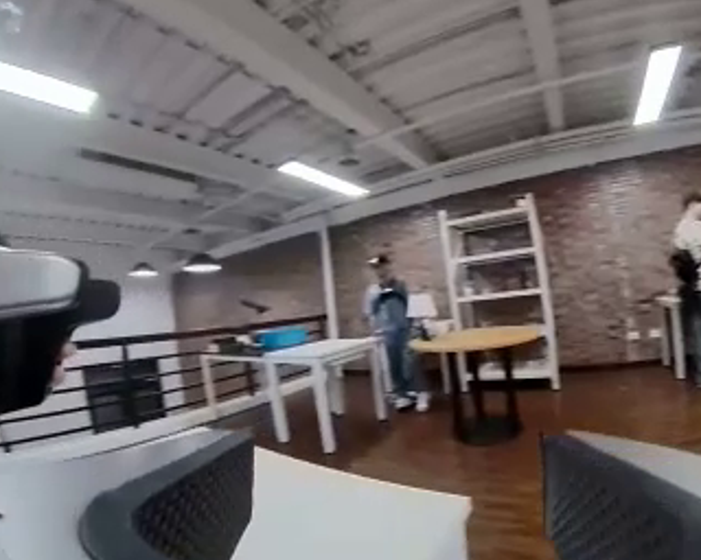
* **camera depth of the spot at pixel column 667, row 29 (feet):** 5.2
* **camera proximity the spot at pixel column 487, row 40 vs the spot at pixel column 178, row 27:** spot at pixel column 178, row 27
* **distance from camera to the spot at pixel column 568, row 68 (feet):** 7.7
